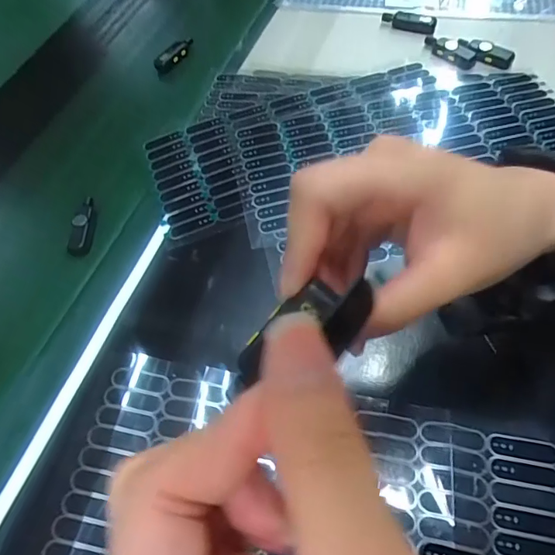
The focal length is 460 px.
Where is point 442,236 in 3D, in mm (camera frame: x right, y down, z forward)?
(56, -14, 157)

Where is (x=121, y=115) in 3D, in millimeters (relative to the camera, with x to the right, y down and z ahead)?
(-317, -328, 935)

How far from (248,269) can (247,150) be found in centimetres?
11.9

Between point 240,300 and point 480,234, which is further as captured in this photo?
point 240,300

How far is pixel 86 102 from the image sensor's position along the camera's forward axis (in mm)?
910

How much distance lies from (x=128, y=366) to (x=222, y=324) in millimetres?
71

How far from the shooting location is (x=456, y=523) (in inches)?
10.10

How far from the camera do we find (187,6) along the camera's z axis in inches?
45.11

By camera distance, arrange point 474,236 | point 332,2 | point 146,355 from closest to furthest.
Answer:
point 474,236 → point 146,355 → point 332,2

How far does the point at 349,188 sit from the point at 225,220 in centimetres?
24.4

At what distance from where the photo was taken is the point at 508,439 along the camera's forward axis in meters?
0.281

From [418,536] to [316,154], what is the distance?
0.975 feet

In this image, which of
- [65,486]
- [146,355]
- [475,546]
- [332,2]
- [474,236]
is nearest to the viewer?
[474,236]

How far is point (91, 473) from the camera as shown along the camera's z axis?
0.282m

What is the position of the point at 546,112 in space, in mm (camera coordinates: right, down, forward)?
(240, -147, 411)

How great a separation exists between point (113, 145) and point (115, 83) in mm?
128

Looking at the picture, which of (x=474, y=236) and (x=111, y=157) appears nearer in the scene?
(x=474, y=236)

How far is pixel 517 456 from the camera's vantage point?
27.5 centimetres

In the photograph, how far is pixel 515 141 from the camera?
39.9cm

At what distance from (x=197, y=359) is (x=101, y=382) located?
0.067 metres

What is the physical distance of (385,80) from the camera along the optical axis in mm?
451

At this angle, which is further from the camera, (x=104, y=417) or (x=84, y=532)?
(x=104, y=417)

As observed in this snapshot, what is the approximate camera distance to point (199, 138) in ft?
1.410
